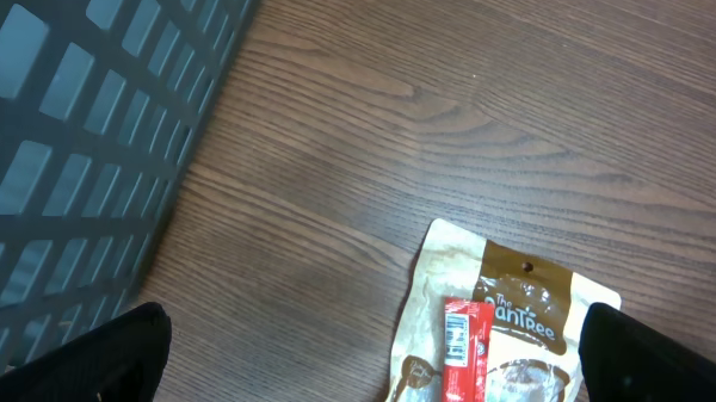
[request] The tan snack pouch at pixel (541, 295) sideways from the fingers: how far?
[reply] Right by 124 millimeters
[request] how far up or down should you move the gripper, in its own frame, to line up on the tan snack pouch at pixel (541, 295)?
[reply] Down by 118 millimeters
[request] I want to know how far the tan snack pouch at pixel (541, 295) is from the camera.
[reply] Roughly 277 millimeters
